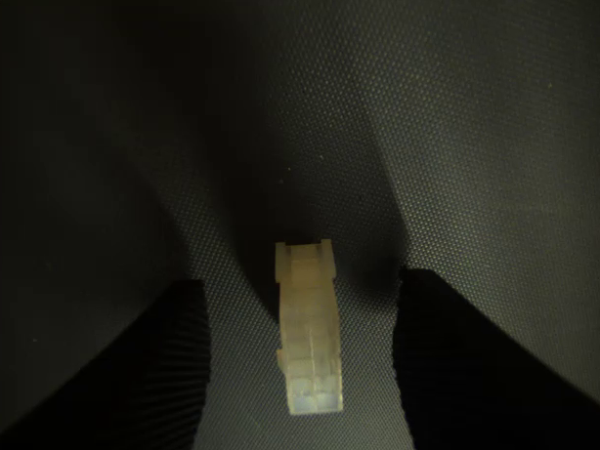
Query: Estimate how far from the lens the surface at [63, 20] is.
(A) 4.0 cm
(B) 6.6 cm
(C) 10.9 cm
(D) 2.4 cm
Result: (C)
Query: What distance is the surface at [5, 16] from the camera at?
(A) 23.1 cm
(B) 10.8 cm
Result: (B)
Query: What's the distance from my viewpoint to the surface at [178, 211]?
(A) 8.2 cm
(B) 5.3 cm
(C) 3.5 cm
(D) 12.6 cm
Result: (D)
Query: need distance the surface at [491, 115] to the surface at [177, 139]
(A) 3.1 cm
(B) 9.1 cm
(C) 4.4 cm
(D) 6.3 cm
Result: (D)
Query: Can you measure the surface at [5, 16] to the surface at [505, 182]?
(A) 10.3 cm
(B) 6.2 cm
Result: (A)
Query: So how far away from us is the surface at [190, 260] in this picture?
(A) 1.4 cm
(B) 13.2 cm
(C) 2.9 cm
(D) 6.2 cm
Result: (B)
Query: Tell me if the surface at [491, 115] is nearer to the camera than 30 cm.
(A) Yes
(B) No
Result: (A)
